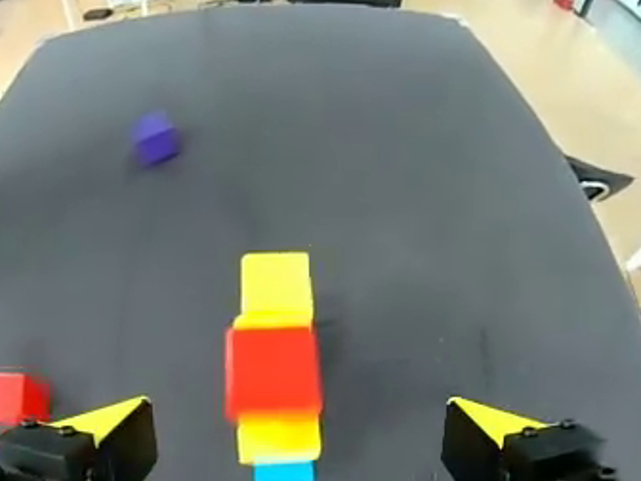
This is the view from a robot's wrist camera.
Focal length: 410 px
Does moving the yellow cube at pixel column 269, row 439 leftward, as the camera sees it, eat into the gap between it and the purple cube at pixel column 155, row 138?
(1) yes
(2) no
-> 1
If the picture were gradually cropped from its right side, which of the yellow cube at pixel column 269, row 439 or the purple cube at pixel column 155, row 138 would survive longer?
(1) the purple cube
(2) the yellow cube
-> 1
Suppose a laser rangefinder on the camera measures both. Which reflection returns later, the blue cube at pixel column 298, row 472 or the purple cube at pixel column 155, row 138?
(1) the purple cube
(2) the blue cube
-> 1
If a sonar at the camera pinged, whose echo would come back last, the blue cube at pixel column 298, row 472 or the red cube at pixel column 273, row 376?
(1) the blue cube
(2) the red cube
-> 1
